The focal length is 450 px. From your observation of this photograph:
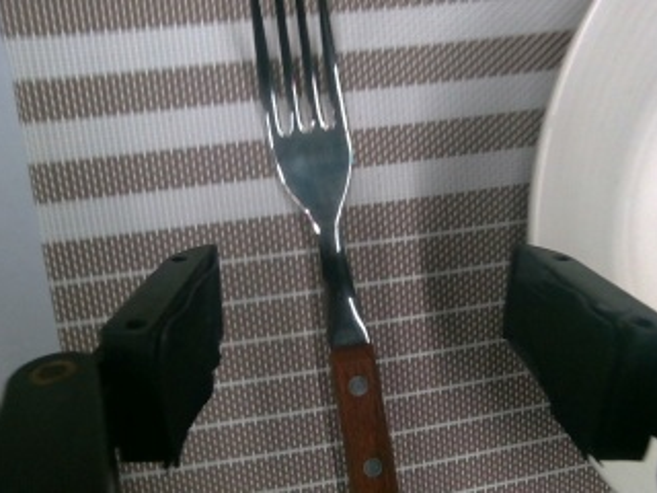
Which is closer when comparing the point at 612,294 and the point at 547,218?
the point at 612,294

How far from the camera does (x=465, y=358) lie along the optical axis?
0.482 feet

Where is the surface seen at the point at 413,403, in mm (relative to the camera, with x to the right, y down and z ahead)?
(28, 52, 146)

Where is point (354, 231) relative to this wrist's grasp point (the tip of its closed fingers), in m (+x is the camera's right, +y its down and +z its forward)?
(0.000, -0.011, 0.026)

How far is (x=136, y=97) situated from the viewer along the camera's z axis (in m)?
0.124

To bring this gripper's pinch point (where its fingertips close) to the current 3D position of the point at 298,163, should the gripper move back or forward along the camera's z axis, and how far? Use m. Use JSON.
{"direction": "forward", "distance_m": 0.019}

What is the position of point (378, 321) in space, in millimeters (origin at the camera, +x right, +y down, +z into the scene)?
(16, 24, 142)

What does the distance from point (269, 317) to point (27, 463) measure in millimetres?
91

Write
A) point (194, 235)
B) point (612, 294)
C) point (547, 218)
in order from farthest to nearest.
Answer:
point (194, 235), point (547, 218), point (612, 294)

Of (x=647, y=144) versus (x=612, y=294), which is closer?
(x=612, y=294)

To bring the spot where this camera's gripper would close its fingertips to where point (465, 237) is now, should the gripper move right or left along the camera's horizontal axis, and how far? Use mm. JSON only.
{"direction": "right", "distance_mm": 36}

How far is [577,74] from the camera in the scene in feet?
0.349

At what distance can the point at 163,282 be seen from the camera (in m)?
0.081

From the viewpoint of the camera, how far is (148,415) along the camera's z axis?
68 millimetres

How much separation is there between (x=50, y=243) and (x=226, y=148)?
0.057 metres

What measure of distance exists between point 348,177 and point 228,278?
47mm

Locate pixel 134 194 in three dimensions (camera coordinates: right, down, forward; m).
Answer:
(-0.056, -0.015, 0.128)

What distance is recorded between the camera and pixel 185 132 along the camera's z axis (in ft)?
0.418

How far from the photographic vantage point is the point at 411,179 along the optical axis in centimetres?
13.9

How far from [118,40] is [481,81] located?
10.7 centimetres

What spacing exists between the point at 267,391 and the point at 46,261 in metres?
0.076

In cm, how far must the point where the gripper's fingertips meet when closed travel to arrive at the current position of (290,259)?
3.0

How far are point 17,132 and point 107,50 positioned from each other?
0.034 m

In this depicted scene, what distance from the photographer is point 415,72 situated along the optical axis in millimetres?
135

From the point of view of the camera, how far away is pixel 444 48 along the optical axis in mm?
135

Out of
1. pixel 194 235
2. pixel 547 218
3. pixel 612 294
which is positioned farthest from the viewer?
pixel 194 235
